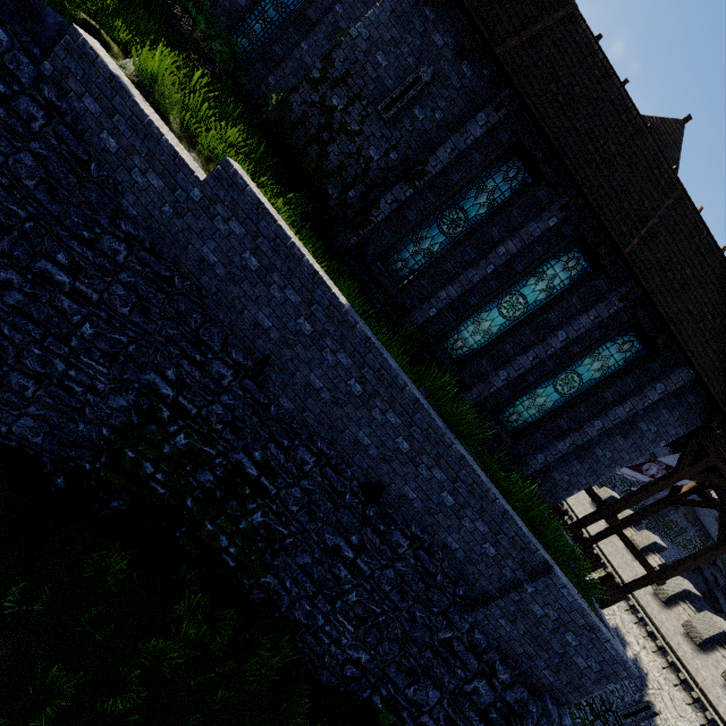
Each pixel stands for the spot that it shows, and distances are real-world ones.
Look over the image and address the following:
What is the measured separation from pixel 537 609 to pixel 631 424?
672cm

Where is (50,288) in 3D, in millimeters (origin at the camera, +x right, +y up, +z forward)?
(-5710, 1358, 6633)

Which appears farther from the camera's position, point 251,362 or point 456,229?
point 456,229

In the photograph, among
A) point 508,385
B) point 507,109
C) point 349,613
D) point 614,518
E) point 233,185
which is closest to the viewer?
point 233,185

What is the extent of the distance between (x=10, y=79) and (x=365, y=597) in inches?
452

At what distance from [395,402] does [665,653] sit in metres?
31.3

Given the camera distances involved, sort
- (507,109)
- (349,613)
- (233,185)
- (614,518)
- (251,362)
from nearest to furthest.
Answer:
(233,185) < (251,362) < (349,613) < (507,109) < (614,518)

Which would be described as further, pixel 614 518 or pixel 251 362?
pixel 614 518

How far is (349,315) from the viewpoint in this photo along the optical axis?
6.63 metres

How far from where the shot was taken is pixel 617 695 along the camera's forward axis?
23578 millimetres

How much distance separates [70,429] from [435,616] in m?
8.41

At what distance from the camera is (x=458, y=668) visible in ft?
26.4

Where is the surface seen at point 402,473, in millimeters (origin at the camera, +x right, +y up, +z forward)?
(794, -2243, 7363)

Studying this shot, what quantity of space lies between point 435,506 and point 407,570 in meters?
1.56

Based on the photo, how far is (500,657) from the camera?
820 centimetres

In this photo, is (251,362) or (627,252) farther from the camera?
(627,252)

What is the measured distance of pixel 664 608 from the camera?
25234mm

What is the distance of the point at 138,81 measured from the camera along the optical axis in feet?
23.1

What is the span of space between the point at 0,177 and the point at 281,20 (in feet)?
34.6

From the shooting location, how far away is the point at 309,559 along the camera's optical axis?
7645 millimetres

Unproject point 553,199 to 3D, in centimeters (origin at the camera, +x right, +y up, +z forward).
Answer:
(509, 439, 973)

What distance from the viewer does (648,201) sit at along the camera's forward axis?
10234 millimetres

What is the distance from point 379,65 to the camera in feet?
31.1
